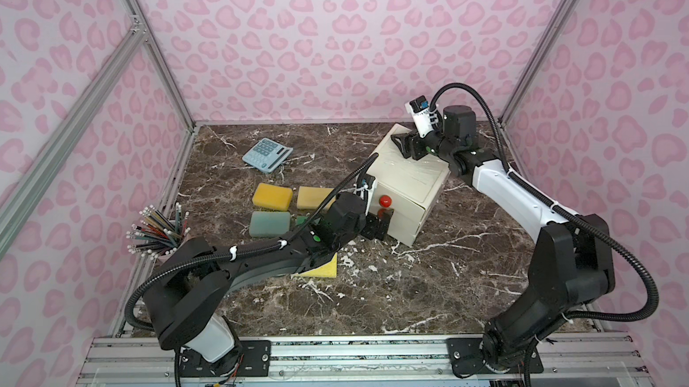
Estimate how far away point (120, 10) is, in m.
0.887
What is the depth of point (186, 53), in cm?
105.2
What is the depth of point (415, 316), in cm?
81.0
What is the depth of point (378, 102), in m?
1.210
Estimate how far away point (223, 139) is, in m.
1.192
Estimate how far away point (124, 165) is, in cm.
91.4
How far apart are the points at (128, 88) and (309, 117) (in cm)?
59.5
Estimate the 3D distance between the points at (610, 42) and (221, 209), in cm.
113.4
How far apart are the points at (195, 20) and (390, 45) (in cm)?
59.1
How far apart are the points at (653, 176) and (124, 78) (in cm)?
132.0
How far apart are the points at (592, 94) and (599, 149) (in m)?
0.150
